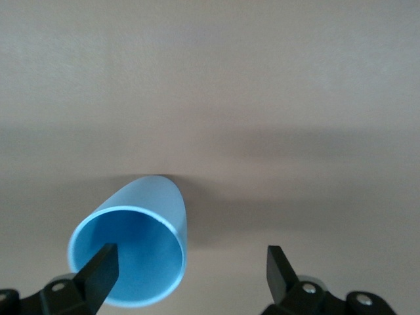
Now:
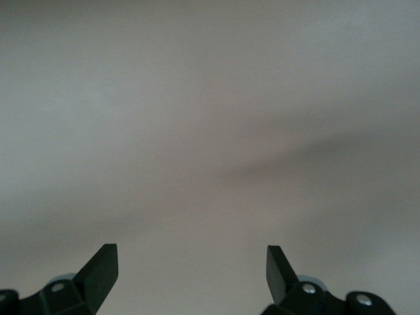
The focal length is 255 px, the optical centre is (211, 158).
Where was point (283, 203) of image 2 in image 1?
[202, 287]
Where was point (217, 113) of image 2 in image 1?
[121, 104]
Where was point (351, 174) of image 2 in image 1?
[324, 271]
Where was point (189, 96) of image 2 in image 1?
[74, 54]
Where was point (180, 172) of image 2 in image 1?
[30, 188]
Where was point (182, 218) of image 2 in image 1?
[19, 266]
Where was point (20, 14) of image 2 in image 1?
out of view
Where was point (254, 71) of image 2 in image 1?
[209, 46]
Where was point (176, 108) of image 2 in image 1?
[45, 70]
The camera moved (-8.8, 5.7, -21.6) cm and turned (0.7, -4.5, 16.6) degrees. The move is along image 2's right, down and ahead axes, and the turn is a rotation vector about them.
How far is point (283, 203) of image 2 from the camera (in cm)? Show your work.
In image 1: (202, 287)
Lens distortion: small
Without the rotation = (202, 287) rotated by (-0.7, 4.5, -16.6) degrees = (260, 286)
Disparity in y = 286 - 203 = 83 px
Pixels from centre = 286 - 158 = 128 px
Depth = (focal length · move down - pixels from centre · move ahead) / disparity = (255 · 5.7 - 128 · (-21.6)) / 83 = (1453.5 - (-2764.8)) / 83 = 4218.3 / 83 = 50.8 cm
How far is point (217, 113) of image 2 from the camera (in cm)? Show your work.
In image 1: (121, 104)
Lens distortion: small
Without the rotation = (121, 104) rotated by (-0.7, 4.5, -16.6) degrees = (132, 133)
Disparity in x = 132 - 217 = -85 px
Pixels from centre = 132 - 211 = -79 px
Depth = (focal length · move right - pixels from centre · move ahead) / disparity = (255 · (-8.8) - (-79) · (-21.6)) / (-85) = (-2244 - 1706.4) / (-85) = -3950.4 / (-85) = 46.5 cm
